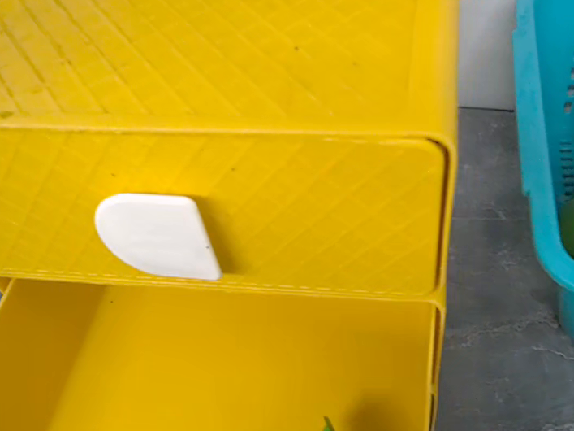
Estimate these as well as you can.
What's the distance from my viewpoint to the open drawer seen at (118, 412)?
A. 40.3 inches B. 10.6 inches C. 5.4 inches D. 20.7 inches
B. 10.6 inches
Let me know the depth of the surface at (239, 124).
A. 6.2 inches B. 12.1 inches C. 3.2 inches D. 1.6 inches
A. 6.2 inches
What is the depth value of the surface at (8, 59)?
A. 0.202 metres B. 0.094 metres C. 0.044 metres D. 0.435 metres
A. 0.202 metres
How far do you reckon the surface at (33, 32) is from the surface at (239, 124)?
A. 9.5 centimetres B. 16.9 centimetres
A. 9.5 centimetres
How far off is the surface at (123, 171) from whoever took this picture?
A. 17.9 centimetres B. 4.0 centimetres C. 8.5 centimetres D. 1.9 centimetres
A. 17.9 centimetres
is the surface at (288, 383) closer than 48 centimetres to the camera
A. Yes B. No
A. Yes
